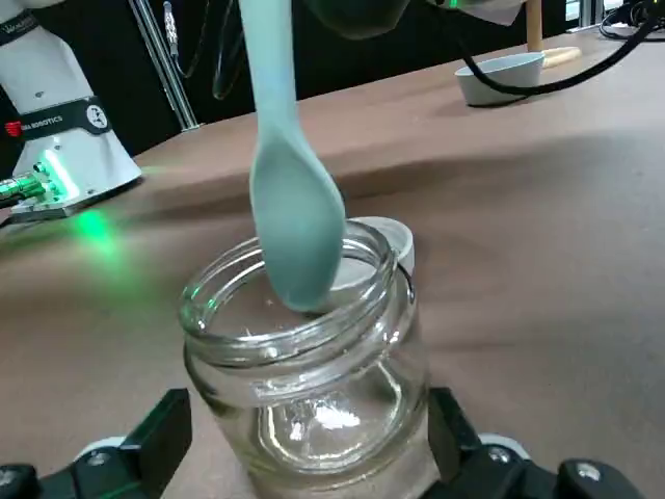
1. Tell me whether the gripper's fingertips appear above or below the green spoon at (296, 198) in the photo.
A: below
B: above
A
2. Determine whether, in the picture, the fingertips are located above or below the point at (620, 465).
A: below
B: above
B
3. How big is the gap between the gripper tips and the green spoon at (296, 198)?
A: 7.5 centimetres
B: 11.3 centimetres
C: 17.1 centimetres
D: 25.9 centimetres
A
